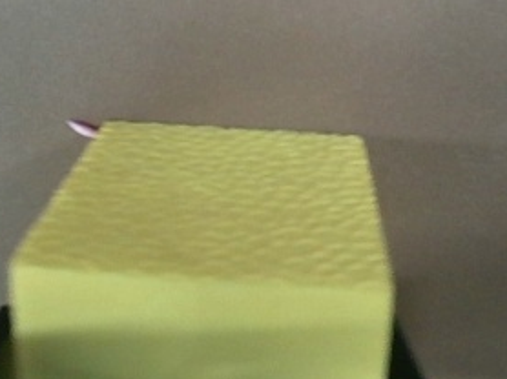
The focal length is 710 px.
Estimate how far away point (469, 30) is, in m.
0.149
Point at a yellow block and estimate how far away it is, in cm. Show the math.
Position in the image: (201, 279)
Edge pixels: (13, 321), (391, 321)
Span in the image = 391 - 13 = 378 px
Actual span ≈ 5.6 cm
Depth = focal length × actual span / span in the image = 710 × 5.6 / 378 = 10.5 cm
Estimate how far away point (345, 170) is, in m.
0.139
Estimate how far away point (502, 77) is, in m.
0.152
